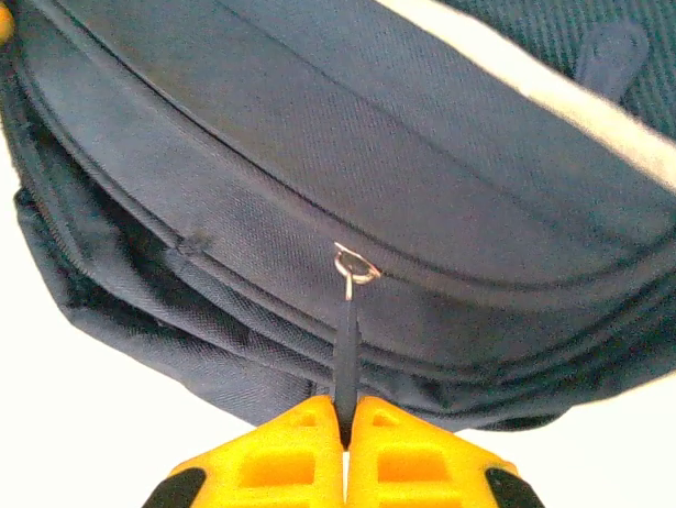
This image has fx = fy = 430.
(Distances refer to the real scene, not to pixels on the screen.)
**Question:** How far does the point at (x=331, y=131) sit from the point at (x=632, y=431)? Reply in plain English.
**Answer:** Around 6.4 in.

**Question:** Does the point at (x=145, y=57) or the point at (x=625, y=411) sit farther from the camera? Reply in plain English.
**Answer:** The point at (x=625, y=411) is further.

**Question:** Is distance camera to the point at (x=589, y=417) smaller than 5 in? Return a boolean.
**Answer:** False

**Question:** Checking: how far is the point at (x=632, y=431) from my camera right now? Reply in plain English.
**Answer:** Depth: 6.6 in.

**Question:** camera to the point at (x=331, y=131) distance pls
Reply in plain English.
**Answer:** Approximately 5.1 in.

**Question:** If I'm looking through this camera, how far away is the point at (x=35, y=471)? Reply in plain English.
**Answer:** About 9.1 in.

**Question:** What distance is the point at (x=203, y=470) from the camera at? Reply in plain English.
**Answer:** I'd estimate 2.5 in.

